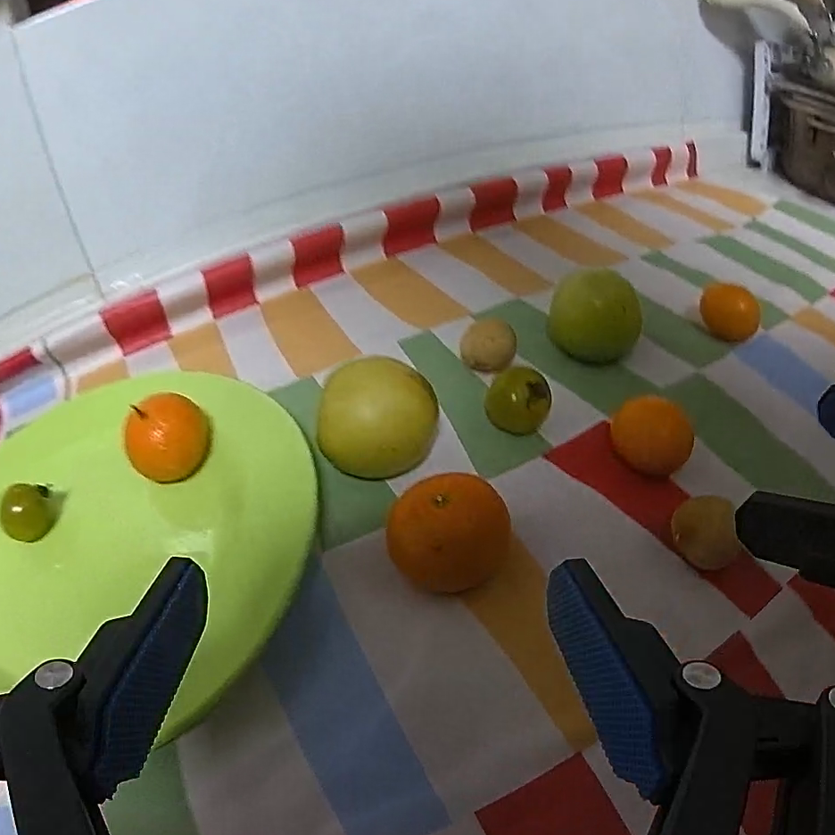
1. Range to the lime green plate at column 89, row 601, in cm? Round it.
about 20cm
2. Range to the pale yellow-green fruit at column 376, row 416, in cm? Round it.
about 21cm
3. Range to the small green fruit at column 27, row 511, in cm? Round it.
about 22cm
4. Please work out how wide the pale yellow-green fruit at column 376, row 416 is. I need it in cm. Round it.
about 5cm
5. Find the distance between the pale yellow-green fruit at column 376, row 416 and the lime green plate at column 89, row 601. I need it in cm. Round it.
about 14cm
